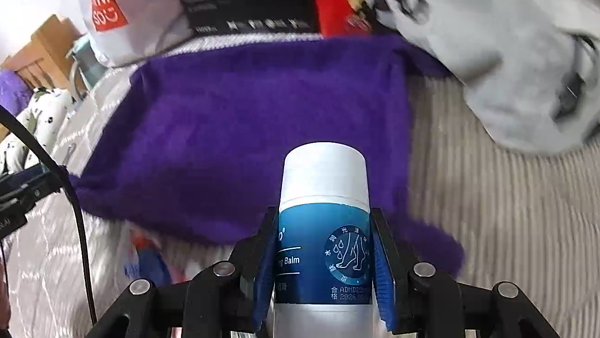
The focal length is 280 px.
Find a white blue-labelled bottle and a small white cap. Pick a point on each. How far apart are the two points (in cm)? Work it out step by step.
White blue-labelled bottle: at (324, 246), depth ≈ 8.5 cm
Small white cap: at (324, 171), depth ≈ 9.7 cm
Offset in the image plane ≈ 2.3 cm
Depth offset = 9.7 - 8.5 = 1.2 cm
Distance = √(offset in the image plane² + depth offset²) = √(2.3² + 1.2²) = 2.6 cm
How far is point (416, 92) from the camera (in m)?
0.27
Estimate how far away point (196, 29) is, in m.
0.40
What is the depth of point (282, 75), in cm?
30.4
